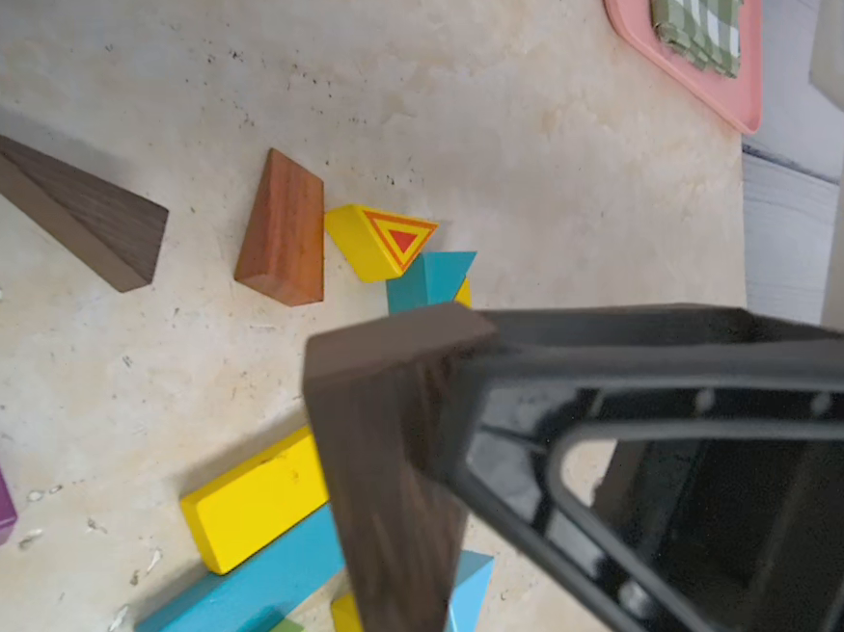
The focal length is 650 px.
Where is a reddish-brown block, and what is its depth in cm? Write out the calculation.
Location: (280, 257)
Opposite edges: (250, 218), (322, 238)
Size in pixels = √((322 − 250)² + (238 − 218)²) = 75 px
Real size ≈ 3.2 cm
Distance from the camera = focal length × real size ÷ size in pixels = 650 × 3.2 ÷ 75 = 27.7 cm
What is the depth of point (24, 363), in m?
0.22
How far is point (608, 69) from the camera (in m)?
0.50
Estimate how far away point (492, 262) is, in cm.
39.5
